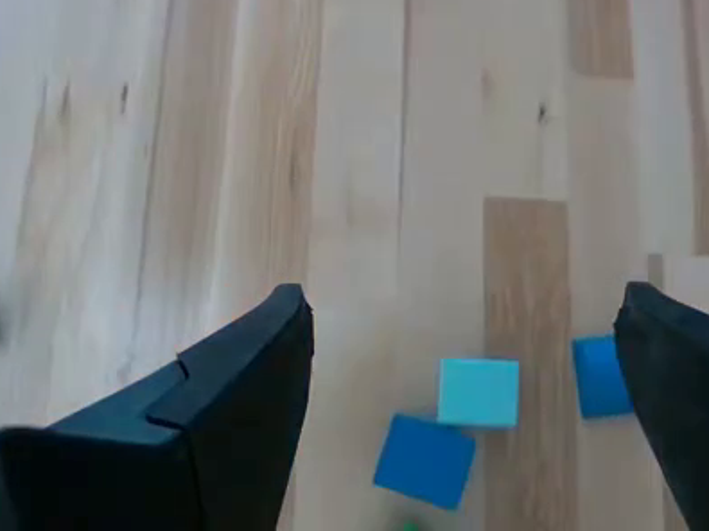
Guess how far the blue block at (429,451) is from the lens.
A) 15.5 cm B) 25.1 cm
B)
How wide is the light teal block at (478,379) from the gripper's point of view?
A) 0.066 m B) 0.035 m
B)
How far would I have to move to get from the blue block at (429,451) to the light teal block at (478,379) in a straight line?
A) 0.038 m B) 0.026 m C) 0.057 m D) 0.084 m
A)
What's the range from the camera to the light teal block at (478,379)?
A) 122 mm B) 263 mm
B)
